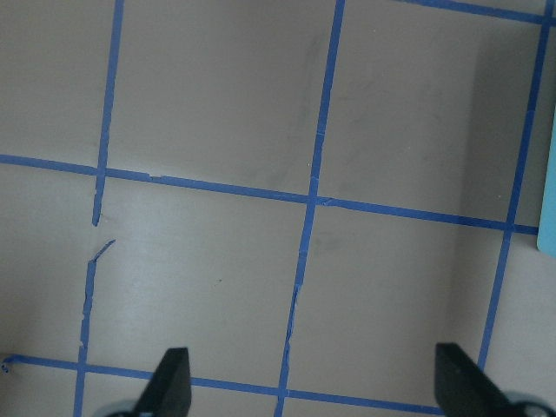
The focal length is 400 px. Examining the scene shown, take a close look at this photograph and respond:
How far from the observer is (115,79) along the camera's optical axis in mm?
457

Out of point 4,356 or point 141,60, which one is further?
point 4,356

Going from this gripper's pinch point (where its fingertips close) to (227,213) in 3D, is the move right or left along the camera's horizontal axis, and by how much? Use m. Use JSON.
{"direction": "left", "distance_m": 0.077}

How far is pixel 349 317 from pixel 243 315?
12.9 cm

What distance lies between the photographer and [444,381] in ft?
0.45

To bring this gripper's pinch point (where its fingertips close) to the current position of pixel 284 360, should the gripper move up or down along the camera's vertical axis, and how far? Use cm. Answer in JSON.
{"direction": "down", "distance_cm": 13.0}

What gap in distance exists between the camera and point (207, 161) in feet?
1.53

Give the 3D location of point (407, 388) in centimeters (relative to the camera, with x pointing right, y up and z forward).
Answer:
(15.5, -22.8, 50.0)

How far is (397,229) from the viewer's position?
47.9 cm

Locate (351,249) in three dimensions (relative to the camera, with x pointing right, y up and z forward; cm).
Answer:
(8.1, -5.3, 48.1)

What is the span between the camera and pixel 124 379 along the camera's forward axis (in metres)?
0.49

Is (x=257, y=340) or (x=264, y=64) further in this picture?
(x=257, y=340)

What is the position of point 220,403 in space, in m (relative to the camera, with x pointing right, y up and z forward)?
(-0.078, -0.246, 0.498)

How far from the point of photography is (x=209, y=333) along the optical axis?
0.49 m

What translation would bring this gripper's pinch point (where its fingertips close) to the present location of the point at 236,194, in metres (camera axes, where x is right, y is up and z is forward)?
(-0.066, 0.074, 0.312)

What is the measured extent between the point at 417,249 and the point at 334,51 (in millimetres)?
251

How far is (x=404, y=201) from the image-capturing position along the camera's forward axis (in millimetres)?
475

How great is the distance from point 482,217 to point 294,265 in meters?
0.23

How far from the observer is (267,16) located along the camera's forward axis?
1.483 feet

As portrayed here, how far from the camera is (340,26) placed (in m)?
0.45

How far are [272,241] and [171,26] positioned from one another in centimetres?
27.0

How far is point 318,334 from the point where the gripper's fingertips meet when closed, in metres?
0.35

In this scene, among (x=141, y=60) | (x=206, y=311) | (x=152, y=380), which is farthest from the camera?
(x=206, y=311)

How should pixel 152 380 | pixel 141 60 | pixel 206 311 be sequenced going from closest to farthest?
1. pixel 152 380
2. pixel 141 60
3. pixel 206 311

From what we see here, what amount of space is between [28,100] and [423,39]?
457mm

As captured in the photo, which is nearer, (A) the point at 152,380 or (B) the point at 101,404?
(A) the point at 152,380

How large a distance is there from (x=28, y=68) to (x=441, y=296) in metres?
0.55
